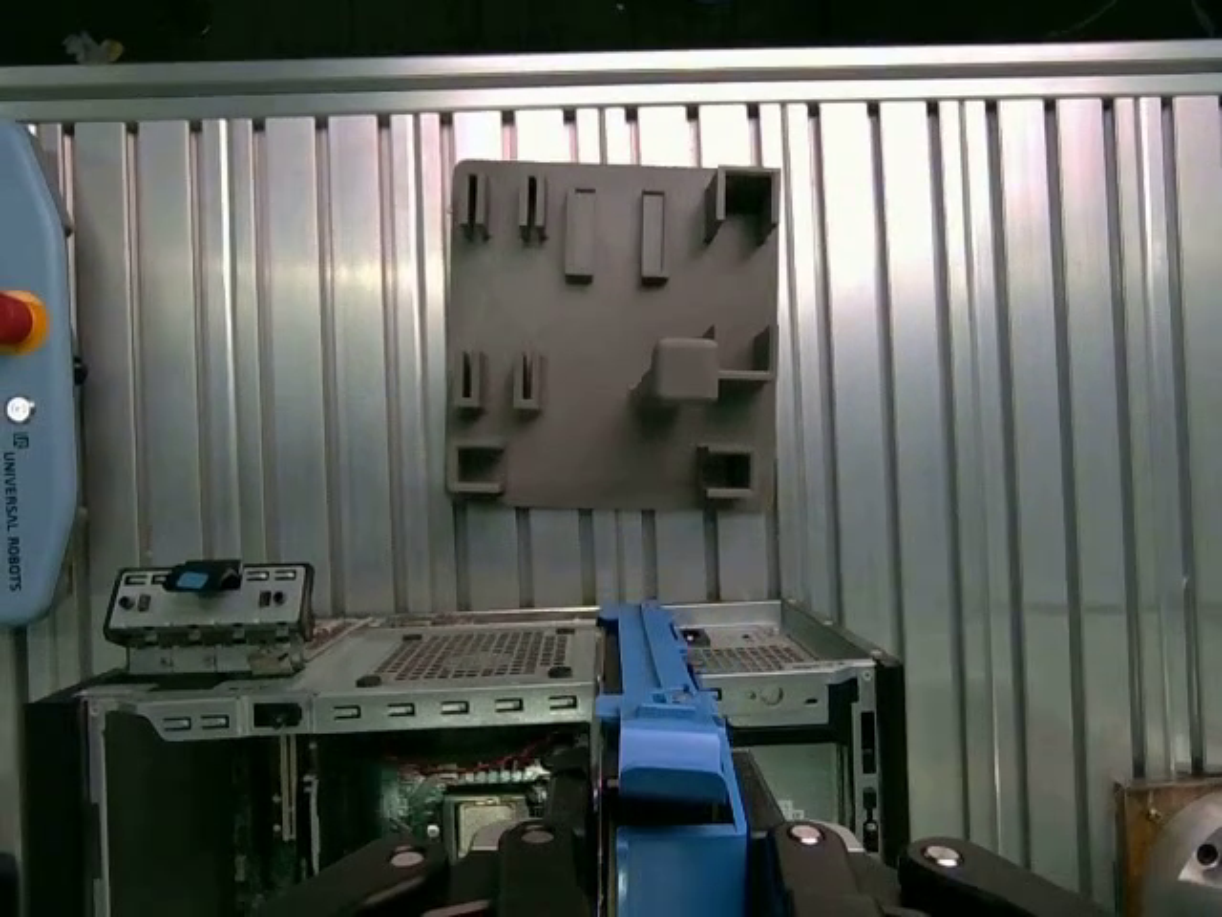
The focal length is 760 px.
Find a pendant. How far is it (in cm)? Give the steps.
Location: (33, 383)
Endpoints: (39, 155), (39, 618)
Size in the image = 618 - 155 = 463 px
Real size ≈ 26.8 cm
Depth = focal length · real size / size in the image = 760 · 26.8 / 463 = 44.0 cm
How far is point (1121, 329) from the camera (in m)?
0.496
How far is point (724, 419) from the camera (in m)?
0.476
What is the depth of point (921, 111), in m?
0.491
